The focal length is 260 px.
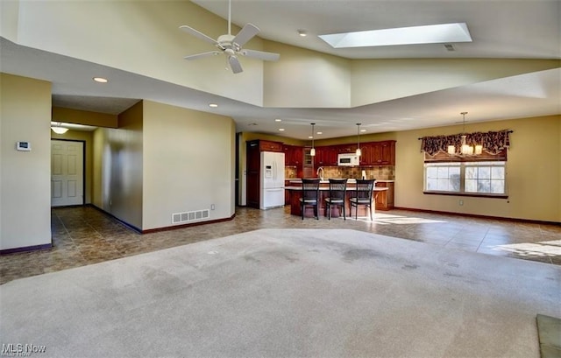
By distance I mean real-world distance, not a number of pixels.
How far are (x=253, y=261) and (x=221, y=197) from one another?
3.13m

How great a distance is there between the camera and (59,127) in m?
7.36

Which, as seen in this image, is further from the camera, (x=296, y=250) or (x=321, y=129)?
(x=321, y=129)

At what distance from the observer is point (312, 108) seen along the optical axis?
18.0ft

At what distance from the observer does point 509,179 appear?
6.62 m

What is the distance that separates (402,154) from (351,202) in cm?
288

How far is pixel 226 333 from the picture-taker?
6.28ft

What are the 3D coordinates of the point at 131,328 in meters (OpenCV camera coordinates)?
(-1.12, 1.13, 1.96)

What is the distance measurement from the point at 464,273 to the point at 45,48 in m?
5.40

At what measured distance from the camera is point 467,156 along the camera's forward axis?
7.29 metres

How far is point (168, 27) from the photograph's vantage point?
386 cm

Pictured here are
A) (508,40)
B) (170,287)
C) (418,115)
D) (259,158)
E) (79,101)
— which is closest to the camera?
(170,287)

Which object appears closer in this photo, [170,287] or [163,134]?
[170,287]

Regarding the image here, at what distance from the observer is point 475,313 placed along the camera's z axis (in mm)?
2203

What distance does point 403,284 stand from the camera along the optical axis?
2771 mm

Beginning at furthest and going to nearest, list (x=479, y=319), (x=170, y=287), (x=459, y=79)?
(x=459, y=79) > (x=170, y=287) > (x=479, y=319)

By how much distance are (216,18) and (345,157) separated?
22.0 ft

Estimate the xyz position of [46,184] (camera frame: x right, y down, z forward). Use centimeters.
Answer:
(-355, 8, 396)

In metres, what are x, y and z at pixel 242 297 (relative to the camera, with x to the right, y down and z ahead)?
(-0.36, 1.12, 2.47)

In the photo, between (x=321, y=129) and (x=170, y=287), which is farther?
(x=321, y=129)

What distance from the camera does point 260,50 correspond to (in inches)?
199

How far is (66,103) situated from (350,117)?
621 centimetres

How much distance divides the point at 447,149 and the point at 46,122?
894cm
